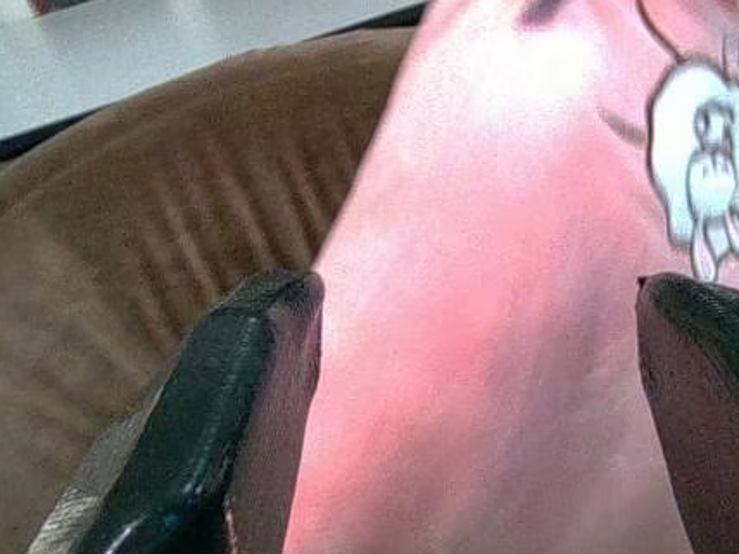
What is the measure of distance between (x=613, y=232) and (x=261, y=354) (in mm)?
170

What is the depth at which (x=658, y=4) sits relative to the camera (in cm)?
22.6

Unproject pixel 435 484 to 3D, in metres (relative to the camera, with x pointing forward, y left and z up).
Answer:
(0.209, -0.020, -0.061)

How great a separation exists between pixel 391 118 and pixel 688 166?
4.12 inches

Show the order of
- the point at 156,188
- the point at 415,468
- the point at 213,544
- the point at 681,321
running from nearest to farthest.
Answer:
the point at 213,544, the point at 681,321, the point at 415,468, the point at 156,188

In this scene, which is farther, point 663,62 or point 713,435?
point 663,62

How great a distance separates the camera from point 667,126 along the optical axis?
0.744 ft

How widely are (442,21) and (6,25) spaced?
1318mm

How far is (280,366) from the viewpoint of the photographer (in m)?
0.079

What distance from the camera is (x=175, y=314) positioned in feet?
2.238

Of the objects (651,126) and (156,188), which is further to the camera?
(156,188)

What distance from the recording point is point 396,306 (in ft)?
0.698

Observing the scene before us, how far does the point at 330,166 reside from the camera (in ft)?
2.254

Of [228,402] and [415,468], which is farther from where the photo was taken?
[415,468]

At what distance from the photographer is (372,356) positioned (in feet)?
0.683

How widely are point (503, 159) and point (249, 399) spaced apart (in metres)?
0.165

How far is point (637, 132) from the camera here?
8.77 inches

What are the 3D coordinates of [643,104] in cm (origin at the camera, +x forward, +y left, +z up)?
(22.3, -9.0, 5.7)

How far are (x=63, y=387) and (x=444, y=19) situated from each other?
1.700 feet

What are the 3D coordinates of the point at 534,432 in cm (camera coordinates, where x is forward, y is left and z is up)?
(22.0, -5.2, -4.8)

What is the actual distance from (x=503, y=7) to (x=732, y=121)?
92mm

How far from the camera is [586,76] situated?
0.220 m

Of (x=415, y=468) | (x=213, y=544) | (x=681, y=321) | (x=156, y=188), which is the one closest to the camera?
(x=213, y=544)
